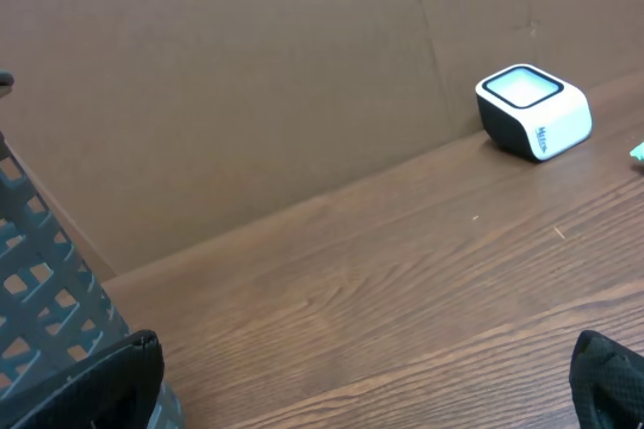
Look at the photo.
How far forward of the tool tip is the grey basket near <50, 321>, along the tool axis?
7.9 cm forward.
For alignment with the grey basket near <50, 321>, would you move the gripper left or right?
Confirmed: left.
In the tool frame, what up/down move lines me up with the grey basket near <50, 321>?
Go 6.0 cm down.
